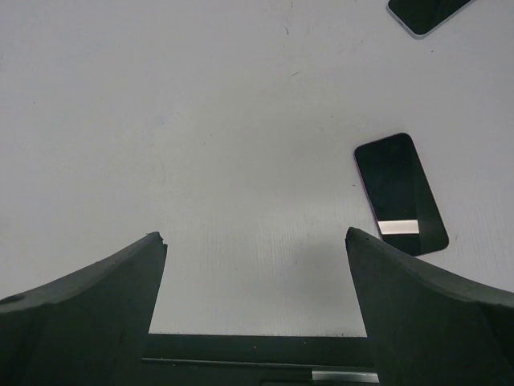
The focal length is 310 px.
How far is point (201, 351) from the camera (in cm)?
40.7
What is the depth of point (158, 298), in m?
0.429
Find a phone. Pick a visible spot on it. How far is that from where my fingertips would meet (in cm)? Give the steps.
Where the fingertips would meet: pixel (255, 234), depth ~ 14.9 cm
Phone: pixel (400, 193), depth ~ 37.4 cm
Forward = object depth - fingertip depth = 37.4 - 14.9 = 22.5 cm
Right of the fingertips ~ 17.2 cm
Down from the fingertips ~ -2.2 cm
Distance = sqrt(forward**2 + right**2 + down**2) = sqrt(22.5**2 + 17.2**2 + (-2.2)**2) = 28.4 cm
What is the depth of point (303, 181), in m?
0.407
